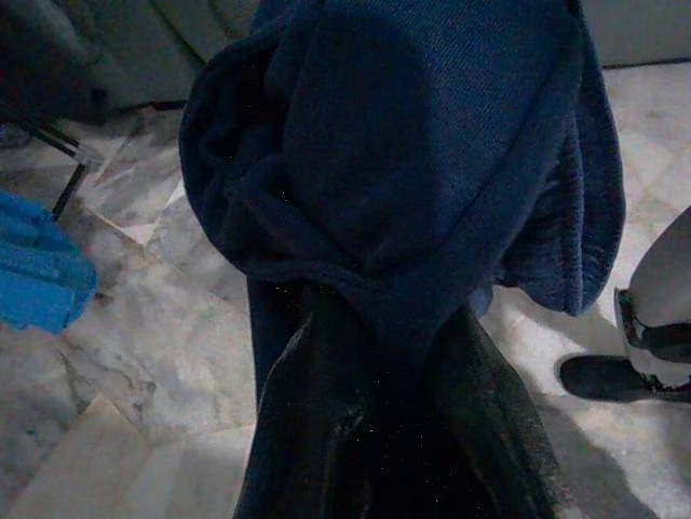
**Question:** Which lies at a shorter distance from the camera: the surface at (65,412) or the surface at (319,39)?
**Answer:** The surface at (319,39) is closer to the camera.

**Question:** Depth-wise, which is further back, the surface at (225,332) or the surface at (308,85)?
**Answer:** It's the surface at (225,332).

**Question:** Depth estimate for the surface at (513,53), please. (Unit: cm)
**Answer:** Depth: 7.0 centimetres.

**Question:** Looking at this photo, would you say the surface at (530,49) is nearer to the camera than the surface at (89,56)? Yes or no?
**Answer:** yes

